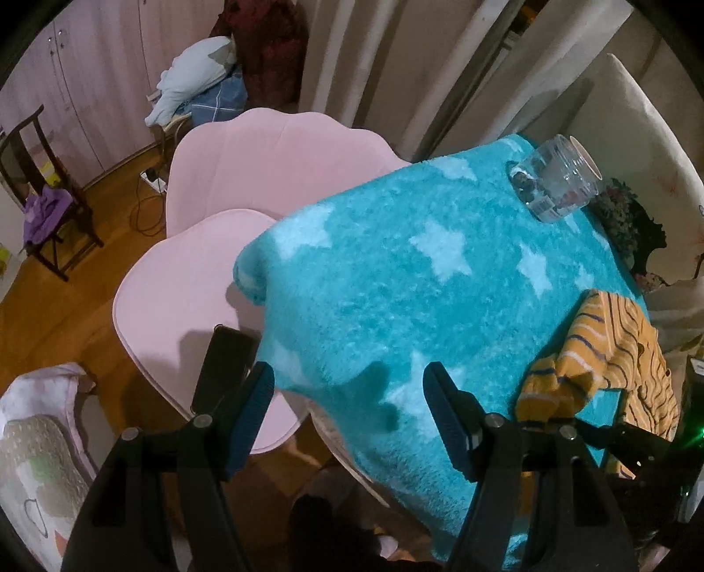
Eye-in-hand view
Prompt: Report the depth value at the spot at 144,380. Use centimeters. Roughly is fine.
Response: roughly 71 cm

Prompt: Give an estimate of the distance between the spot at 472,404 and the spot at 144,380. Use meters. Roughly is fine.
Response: roughly 1.02 m

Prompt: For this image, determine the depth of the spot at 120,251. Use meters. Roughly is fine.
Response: roughly 0.85 m

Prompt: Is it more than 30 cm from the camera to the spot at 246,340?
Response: yep

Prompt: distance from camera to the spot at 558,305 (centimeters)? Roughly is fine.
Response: roughly 21 cm

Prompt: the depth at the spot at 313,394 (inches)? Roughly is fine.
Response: roughly 7 in

